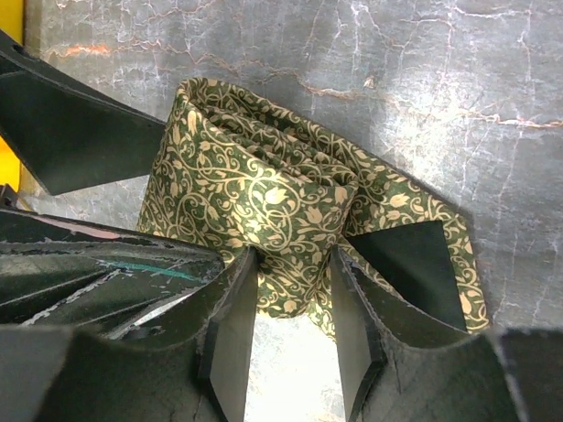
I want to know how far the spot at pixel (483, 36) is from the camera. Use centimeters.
Maybe 12.4 cm.

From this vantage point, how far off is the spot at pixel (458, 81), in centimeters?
Its depth is about 13.0 cm.

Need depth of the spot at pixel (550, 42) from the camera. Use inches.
4.5 in from the camera.

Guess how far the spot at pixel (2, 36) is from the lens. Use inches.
Close to 6.2 in.

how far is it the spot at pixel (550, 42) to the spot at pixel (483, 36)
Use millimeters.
My estimate is 19 mm.

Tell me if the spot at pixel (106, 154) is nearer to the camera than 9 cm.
No.

